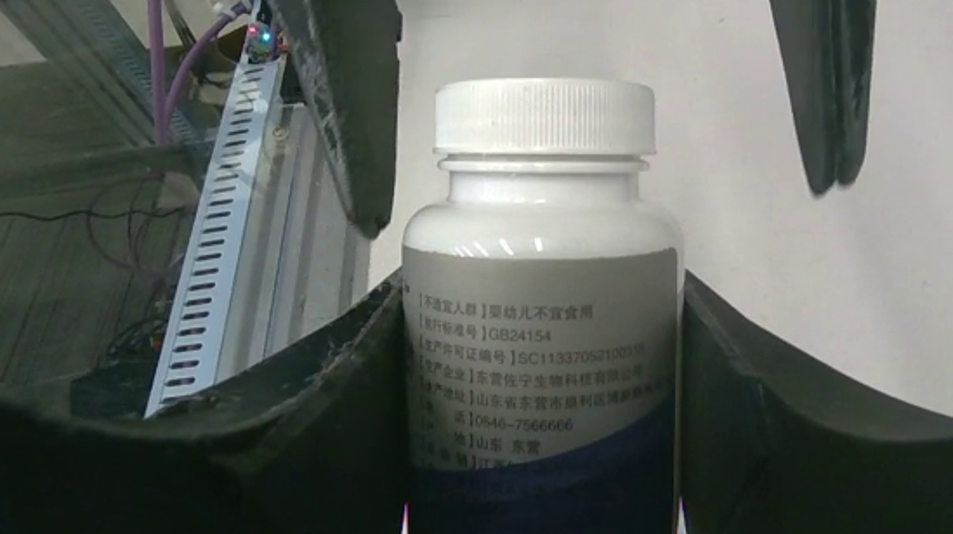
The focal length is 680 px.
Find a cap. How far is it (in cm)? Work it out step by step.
Pixel: (540, 117)
Endpoints: (436, 115), (653, 117)
Apparent span = sqrt((653 - 436)^2 + (117 - 115)^2) = 217 px
True span: about 3.5 cm
Depth = focal length * true span / apparent span = 680 * 3.5 / 217 = 11.0 cm
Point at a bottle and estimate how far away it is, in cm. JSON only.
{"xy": [544, 278], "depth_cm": 9.8}
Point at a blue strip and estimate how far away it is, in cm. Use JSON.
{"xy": [568, 533], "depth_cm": 9.9}
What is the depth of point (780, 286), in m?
0.405
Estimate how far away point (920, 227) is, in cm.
42.1
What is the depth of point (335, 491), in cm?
8.4
